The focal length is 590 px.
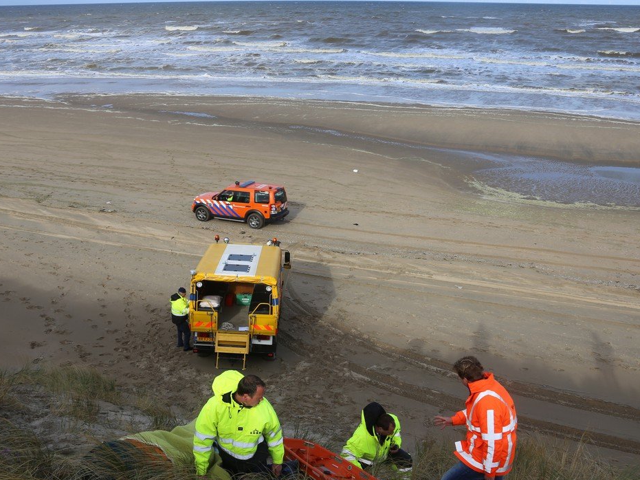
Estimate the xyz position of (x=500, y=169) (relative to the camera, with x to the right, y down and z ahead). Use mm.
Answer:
(7167, -2794, 23594)

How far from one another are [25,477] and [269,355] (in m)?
5.92

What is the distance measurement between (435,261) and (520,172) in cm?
1013

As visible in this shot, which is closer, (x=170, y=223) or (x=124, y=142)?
(x=170, y=223)

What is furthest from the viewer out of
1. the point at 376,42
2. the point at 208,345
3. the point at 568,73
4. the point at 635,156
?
the point at 376,42

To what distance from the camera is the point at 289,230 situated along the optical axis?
663 inches

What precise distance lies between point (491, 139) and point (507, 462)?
2400cm

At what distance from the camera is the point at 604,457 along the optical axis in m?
8.38

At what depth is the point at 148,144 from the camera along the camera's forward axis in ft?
80.3

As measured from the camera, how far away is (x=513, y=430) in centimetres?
512

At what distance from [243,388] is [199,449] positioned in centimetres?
76

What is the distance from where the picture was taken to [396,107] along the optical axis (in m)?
33.3

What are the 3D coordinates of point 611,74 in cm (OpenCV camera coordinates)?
(2220, -1260, 4564)

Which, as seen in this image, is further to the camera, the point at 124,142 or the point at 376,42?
the point at 376,42

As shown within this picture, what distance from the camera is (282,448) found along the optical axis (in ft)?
16.8

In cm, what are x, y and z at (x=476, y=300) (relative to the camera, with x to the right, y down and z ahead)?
(344, 133, 1307)

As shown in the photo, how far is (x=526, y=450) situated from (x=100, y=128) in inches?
969

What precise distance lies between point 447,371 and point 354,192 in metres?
10.1

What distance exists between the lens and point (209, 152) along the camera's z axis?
23.6 meters

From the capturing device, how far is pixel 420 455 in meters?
7.10

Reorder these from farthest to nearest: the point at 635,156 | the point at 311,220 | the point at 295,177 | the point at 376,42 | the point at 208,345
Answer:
the point at 376,42 > the point at 635,156 > the point at 295,177 > the point at 311,220 > the point at 208,345

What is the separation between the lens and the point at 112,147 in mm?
23786

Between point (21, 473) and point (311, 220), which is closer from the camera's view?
point (21, 473)
